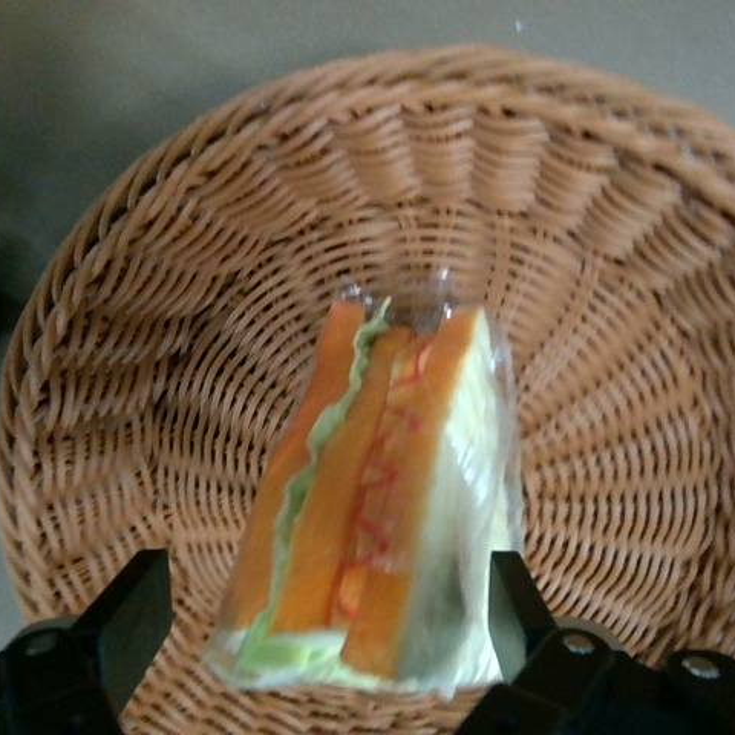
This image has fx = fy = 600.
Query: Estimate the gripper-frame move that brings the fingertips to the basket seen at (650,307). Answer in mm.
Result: Move the gripper 106 mm to the right, 68 mm up and 52 mm forward.
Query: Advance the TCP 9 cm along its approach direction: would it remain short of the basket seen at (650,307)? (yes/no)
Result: no
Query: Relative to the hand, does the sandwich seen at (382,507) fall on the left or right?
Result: My answer: right.
